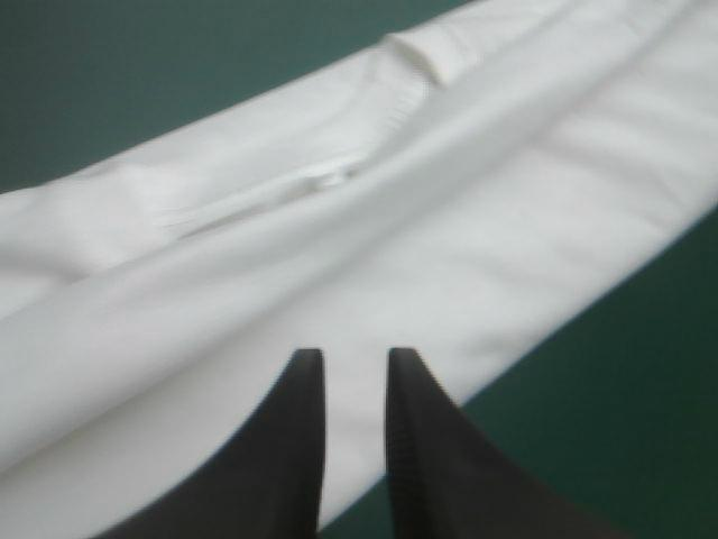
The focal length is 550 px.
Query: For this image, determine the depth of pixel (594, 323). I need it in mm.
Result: approximately 268 mm
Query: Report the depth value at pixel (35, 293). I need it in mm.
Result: approximately 196 mm
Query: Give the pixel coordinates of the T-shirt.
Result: (450, 224)
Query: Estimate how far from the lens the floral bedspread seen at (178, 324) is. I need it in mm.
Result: not in view
